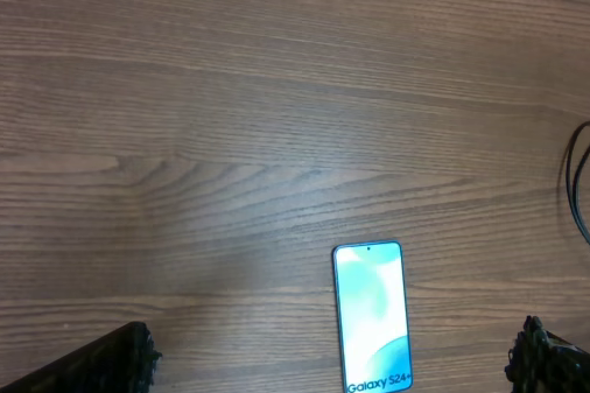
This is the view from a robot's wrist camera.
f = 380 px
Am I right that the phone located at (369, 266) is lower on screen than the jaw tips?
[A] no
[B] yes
[A]
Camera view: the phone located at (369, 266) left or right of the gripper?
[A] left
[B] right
[B]
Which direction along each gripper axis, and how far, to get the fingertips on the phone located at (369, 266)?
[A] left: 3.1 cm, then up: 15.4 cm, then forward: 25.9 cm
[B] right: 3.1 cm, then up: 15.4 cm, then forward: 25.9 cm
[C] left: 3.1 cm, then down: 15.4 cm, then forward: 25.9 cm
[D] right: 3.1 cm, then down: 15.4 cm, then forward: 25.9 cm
[D]
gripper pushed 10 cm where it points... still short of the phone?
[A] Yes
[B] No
[A]
